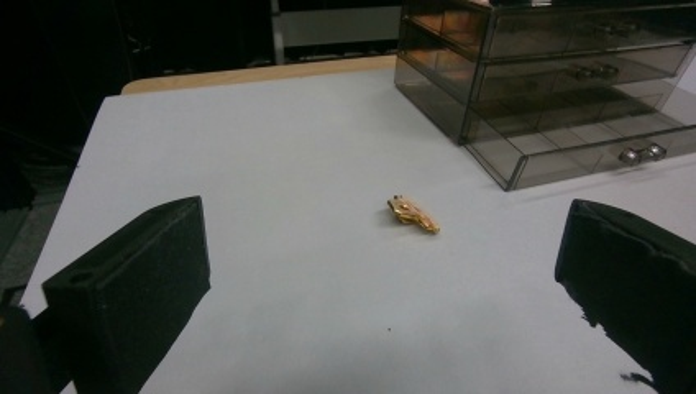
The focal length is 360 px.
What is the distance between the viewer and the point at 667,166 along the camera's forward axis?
28.4cm

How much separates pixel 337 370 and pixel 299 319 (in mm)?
32

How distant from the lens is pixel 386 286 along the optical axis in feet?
0.634

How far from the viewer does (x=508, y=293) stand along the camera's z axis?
7.53 inches

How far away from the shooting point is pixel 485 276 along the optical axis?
0.653 feet

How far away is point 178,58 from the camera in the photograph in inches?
64.04

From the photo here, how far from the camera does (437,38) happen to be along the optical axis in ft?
0.981

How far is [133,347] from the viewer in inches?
2.44

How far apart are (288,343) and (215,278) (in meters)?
0.058

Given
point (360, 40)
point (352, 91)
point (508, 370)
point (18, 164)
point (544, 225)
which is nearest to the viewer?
point (508, 370)

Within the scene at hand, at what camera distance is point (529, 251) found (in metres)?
0.213

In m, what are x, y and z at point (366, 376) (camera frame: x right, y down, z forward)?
(0.008, 0.079, 0.157)

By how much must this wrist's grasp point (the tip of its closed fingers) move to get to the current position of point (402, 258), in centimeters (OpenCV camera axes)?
(2.2, 2.8, 9.5)

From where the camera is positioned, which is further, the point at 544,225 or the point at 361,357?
the point at 544,225

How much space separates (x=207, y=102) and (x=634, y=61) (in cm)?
39.2

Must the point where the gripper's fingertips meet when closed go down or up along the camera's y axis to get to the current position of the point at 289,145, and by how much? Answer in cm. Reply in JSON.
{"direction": "up", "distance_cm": 5.1}

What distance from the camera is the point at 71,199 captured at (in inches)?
9.76

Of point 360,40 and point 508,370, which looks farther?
point 360,40

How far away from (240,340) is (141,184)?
0.508 feet

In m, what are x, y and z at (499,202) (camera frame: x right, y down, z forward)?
(0.105, 0.004, 0.247)

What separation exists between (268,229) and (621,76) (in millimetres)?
327

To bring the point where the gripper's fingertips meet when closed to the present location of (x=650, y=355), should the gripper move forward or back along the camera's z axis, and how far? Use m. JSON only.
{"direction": "back", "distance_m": 0.048}

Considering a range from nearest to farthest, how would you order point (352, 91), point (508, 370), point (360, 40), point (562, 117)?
1. point (508, 370)
2. point (562, 117)
3. point (352, 91)
4. point (360, 40)

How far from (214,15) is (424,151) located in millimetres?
1608

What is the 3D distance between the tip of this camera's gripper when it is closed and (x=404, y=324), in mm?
86

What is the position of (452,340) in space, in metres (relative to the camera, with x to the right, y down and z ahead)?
(0.050, 0.069, 0.170)

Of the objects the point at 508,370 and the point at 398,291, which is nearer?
the point at 508,370
